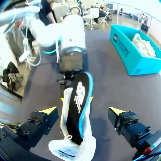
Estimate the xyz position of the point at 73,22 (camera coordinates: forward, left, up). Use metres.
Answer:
(0.212, 0.029, 0.232)

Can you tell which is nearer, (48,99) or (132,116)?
(132,116)

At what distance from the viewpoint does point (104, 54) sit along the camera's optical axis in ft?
1.29

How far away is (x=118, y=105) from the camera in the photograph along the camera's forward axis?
0.809 ft

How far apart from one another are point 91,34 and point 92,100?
0.57m

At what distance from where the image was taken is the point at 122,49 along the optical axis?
32.5 centimetres

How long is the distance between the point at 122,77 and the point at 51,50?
0.37m

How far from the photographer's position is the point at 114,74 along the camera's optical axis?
1.044ft

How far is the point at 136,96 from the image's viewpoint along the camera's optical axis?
0.24 m

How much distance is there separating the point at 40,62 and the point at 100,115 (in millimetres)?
511

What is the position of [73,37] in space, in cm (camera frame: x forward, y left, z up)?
(21.1, 2.6, 14.7)

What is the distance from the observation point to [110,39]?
45.0cm

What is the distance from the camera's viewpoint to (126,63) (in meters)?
0.31

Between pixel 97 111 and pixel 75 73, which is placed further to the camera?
pixel 97 111

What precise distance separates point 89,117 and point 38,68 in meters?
0.45

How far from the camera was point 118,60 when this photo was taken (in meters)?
0.36

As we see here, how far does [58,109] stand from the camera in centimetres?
27.9

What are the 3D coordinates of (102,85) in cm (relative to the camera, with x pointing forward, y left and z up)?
(30.2, -9.6, -2.1)

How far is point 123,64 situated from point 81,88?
13.08 inches

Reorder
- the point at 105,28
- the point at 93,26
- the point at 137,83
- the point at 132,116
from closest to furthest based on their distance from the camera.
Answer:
the point at 132,116 < the point at 137,83 < the point at 105,28 < the point at 93,26

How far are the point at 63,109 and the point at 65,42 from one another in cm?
21.7

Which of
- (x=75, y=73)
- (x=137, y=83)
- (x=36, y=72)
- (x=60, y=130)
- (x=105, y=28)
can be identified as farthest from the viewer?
(x=105, y=28)

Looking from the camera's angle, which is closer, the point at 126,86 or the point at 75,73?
the point at 75,73
